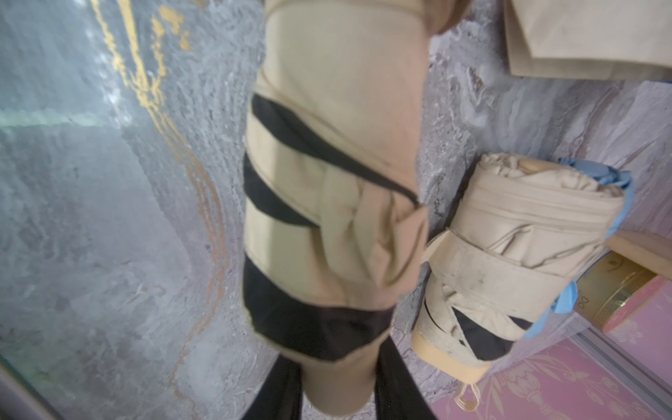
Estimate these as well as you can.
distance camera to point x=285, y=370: 63 mm
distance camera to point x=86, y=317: 99 mm
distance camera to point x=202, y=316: 119 mm
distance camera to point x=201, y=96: 78 mm
